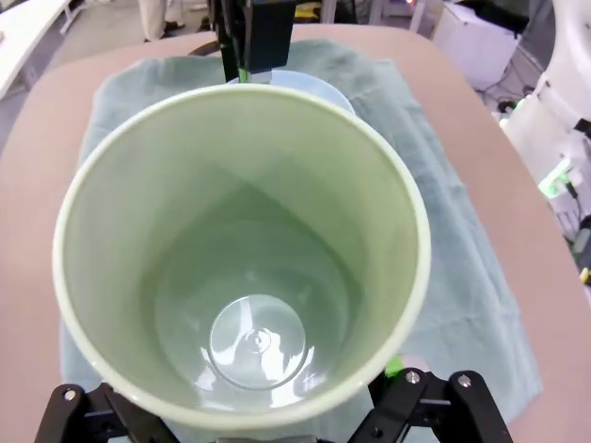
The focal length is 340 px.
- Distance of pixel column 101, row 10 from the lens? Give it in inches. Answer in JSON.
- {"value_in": 94}
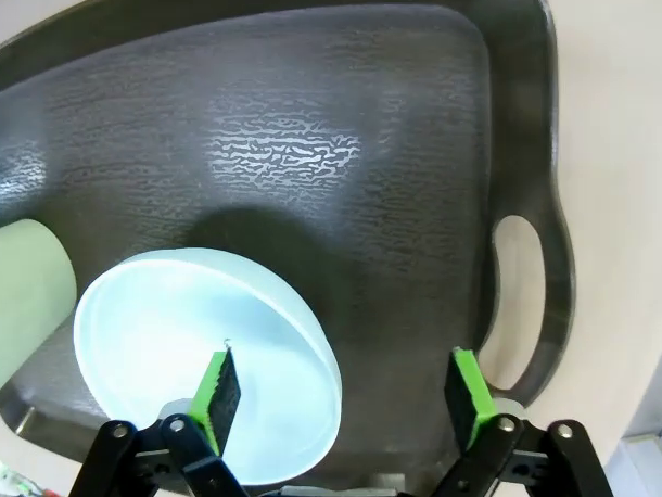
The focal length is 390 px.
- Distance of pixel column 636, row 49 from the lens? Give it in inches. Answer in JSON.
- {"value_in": 5}
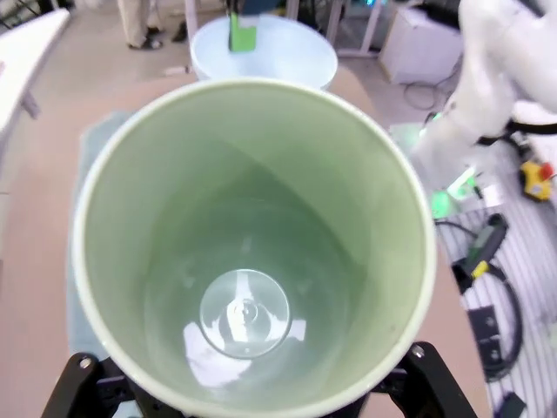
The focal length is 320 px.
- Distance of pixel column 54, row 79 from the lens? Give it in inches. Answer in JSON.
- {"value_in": 73}
